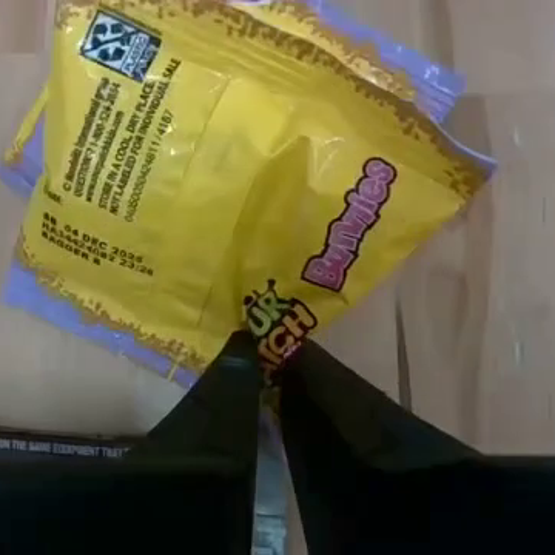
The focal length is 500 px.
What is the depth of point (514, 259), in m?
0.111
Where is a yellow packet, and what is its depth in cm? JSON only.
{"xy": [252, 178], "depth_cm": 9.6}
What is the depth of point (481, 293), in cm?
11.1
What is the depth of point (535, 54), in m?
0.119
